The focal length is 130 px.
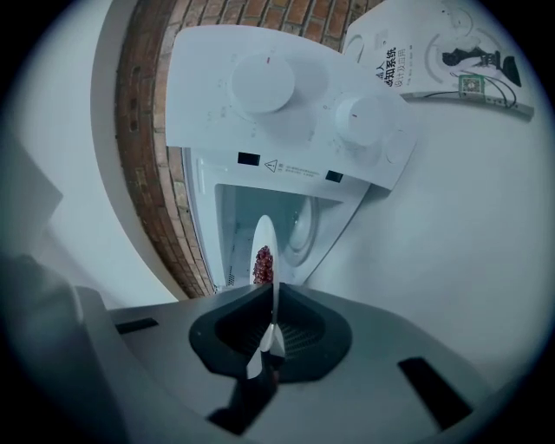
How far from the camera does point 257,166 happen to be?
13.2cm

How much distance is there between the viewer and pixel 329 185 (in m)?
0.157

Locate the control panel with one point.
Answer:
(285, 114)

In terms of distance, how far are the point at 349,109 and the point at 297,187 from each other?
98mm

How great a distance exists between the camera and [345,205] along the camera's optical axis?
182mm

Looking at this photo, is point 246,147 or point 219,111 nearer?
point 219,111

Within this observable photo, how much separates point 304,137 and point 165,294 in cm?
116.1

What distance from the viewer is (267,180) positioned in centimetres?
14.5

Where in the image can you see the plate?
(265,239)

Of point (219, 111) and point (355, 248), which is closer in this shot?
point (219, 111)

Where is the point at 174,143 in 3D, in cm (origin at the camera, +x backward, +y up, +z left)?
(-8.0, 6.1, 8.2)

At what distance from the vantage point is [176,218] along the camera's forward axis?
19.37 inches

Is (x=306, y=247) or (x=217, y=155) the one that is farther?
(x=306, y=247)

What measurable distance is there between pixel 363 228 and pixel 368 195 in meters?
0.054

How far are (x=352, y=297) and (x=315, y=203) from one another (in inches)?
7.31

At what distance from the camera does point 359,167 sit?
0.114 metres

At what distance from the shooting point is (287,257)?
384mm

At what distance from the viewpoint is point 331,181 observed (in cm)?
15.4

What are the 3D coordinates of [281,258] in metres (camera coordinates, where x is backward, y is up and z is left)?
(-0.424, -0.127, -0.013)
